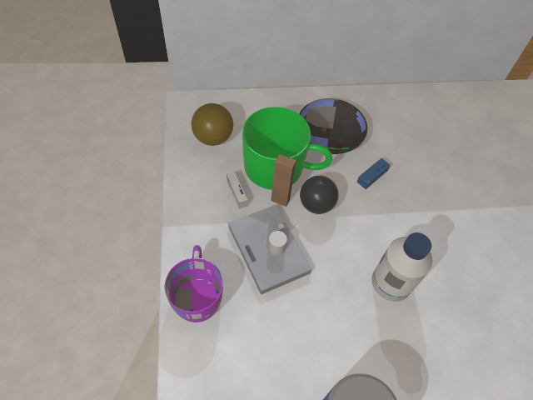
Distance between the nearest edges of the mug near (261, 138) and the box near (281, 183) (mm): 4
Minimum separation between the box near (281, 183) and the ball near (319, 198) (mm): 13
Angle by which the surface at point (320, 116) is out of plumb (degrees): 59
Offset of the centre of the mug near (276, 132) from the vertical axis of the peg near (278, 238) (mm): 153
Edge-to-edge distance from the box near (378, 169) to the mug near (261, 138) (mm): 51
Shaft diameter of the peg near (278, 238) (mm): 24
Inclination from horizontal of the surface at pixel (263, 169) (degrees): 88
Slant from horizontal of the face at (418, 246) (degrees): 0
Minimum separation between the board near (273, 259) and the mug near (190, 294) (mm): 47
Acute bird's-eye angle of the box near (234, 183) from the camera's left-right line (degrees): 67
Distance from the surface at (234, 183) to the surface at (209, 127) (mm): 94
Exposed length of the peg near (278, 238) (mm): 27
